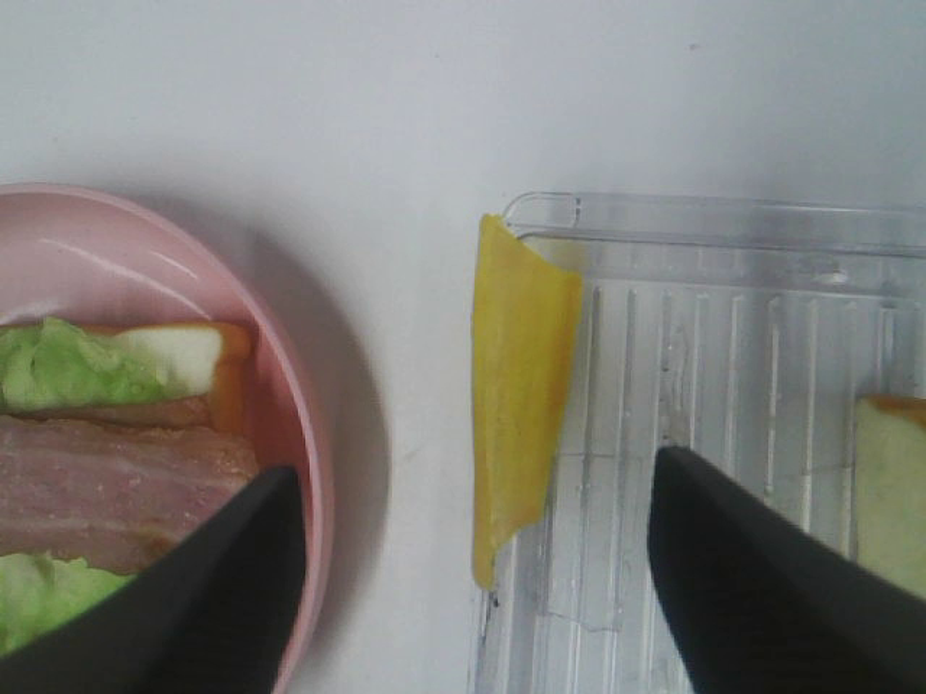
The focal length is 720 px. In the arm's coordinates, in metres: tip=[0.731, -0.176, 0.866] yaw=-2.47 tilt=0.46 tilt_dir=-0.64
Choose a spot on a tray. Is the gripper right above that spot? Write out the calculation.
Tray: pixel (741, 318)
Where the gripper would land: (487, 468)
Offset right in the picture ~ 0.075 m
Offset up in the picture ~ 0.040 m
Picture right, in the arm's axes = (cos(yaw), sin(yaw)) = (cos(-2.47), sin(-2.47)) = (-0.783, -0.622)
Picture up, in the arm's axes = (-sin(yaw), cos(yaw)) = (0.622, -0.783)
Move = offset right * picture right + offset up * picture up = 0.075 * (-0.783, -0.622) + 0.040 * (0.622, -0.783) = (-0.034, -0.078) m
New position = tip + move = (0.731, -0.176) + (-0.034, -0.078) = (0.697, -0.254) m
Distance to move = sqrt((-0.034)**2 + (-0.078)**2) = 0.085 m
Lined up (within 0.02 m)? 0.085 >= 0.02, so no
